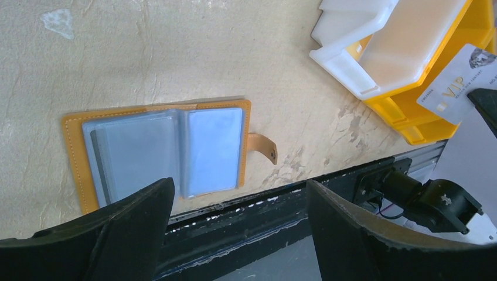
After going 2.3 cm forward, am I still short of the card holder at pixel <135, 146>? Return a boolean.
true
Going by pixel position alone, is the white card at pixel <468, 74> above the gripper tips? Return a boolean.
true
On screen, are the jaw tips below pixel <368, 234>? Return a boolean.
false
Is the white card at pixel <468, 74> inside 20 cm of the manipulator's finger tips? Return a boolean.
false
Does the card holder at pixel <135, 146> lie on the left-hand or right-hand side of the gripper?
left
